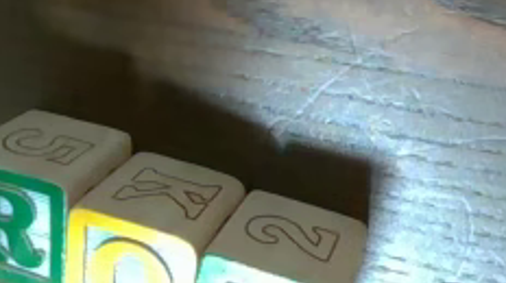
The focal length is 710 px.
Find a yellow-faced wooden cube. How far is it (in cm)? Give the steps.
Pixel: (145, 223)
Opposite edges: (71, 220), (197, 262)
Span in pixels = sqrt((197 - 71)^2 + (262 - 220)^2) = 133 px
Real span ≈ 2.9 cm
Distance = focal length * real span / span in pixels = 710 * 2.9 / 133 = 15.5 cm
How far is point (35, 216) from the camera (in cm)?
15.4
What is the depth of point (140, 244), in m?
0.149
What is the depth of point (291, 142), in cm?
16.7
